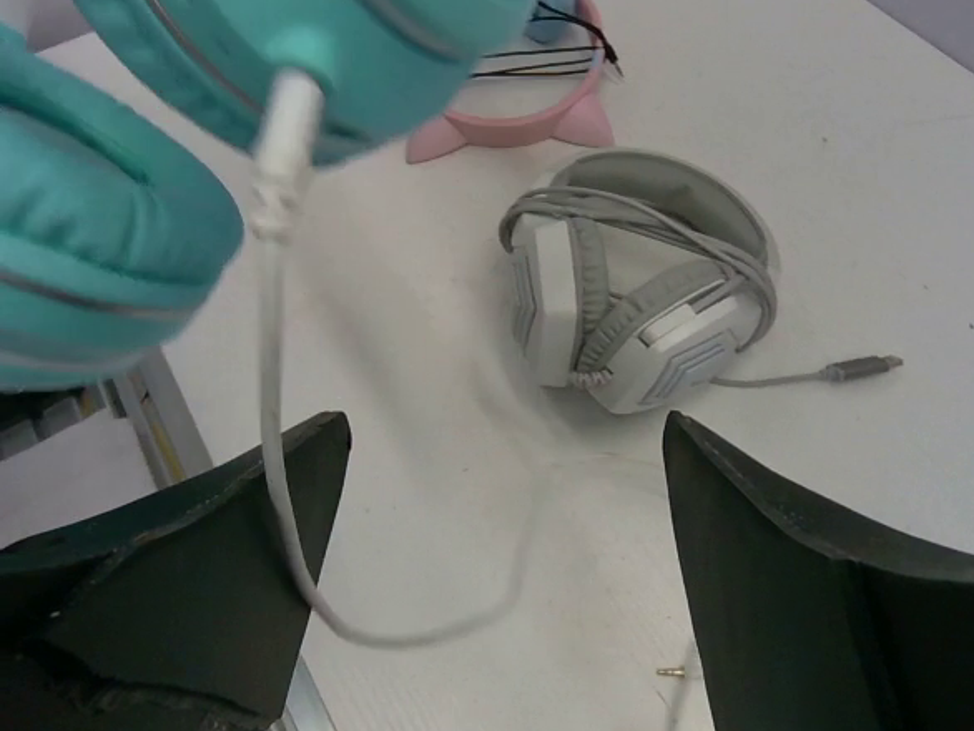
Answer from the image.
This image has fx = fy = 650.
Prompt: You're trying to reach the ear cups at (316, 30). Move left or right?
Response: left

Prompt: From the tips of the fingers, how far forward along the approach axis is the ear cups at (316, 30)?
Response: about 17 millimetres

